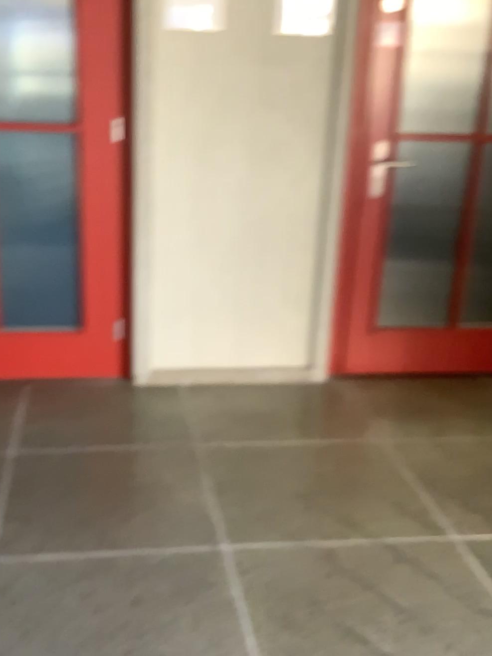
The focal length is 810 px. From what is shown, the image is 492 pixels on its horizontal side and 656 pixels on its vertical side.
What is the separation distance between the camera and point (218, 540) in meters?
2.48

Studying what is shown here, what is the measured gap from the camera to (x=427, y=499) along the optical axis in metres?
2.78

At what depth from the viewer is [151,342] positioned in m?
3.58

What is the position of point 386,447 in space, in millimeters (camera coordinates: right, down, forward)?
(545, 463, 3153)

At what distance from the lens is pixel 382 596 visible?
7.40 feet

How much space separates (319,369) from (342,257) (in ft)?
1.74

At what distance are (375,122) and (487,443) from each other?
144cm

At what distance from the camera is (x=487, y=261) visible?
4217mm

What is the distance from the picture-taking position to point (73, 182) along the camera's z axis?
11.1 ft

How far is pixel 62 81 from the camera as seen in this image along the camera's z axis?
3275 millimetres

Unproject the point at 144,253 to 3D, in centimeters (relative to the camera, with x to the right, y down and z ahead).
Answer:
(-44, -32, 345)

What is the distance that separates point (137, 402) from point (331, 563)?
130 centimetres

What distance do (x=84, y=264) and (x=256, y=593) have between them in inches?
69.3

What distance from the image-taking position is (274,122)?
133 inches

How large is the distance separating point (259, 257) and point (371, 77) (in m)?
0.89

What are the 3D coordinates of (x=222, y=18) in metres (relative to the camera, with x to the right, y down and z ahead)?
(-0.09, -1.23, 3.22)

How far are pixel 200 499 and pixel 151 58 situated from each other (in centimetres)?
174

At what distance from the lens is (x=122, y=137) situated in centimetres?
337
